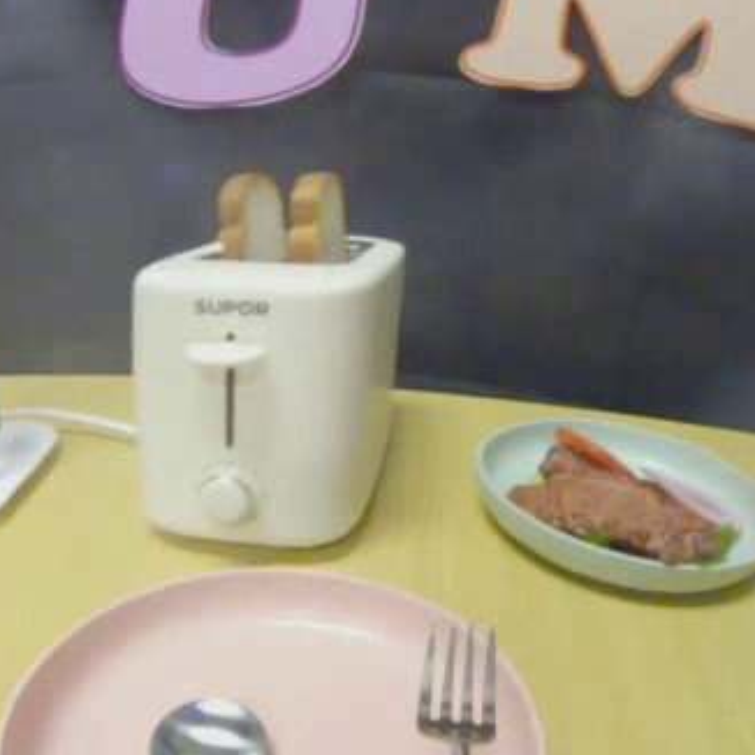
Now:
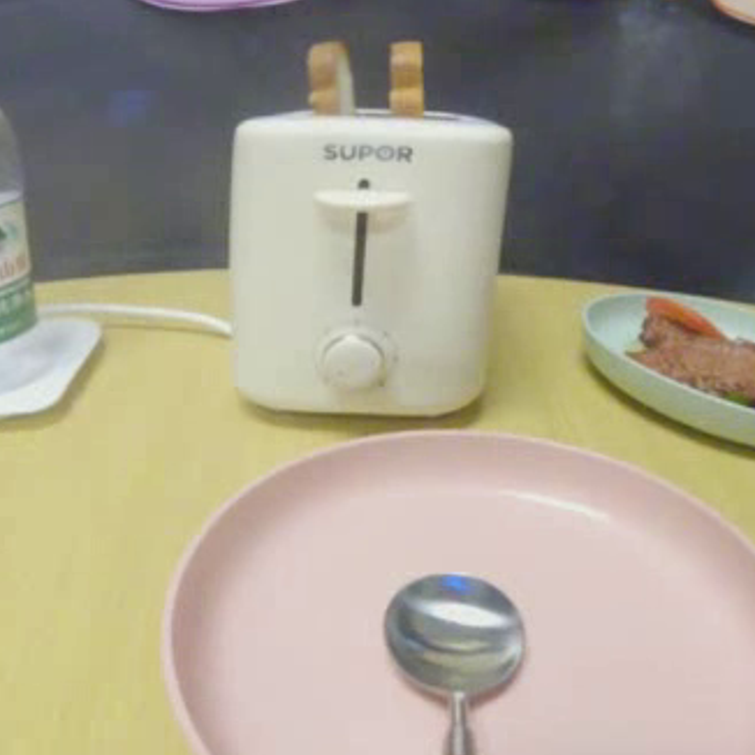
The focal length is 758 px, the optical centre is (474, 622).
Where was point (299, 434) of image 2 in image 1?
[189, 556]
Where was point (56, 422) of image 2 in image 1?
[0, 524]
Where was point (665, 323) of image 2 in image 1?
[568, 453]
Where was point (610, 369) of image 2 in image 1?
[491, 504]
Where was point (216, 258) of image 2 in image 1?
hidden
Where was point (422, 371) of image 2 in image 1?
[290, 508]
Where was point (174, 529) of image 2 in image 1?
[58, 636]
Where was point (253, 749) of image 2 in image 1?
out of view
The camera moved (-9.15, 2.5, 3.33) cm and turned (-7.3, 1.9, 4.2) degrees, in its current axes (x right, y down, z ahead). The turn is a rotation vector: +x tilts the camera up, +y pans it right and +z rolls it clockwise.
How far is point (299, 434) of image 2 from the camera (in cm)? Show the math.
Match in image 1: (189, 556)
Lens distortion: too large to triangulate
Depth by eye ≈ 35.4 cm
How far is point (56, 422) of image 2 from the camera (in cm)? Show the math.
Match in image 1: (0, 524)
Lens distortion: too large to triangulate
Depth by eye ≈ 34.2 cm
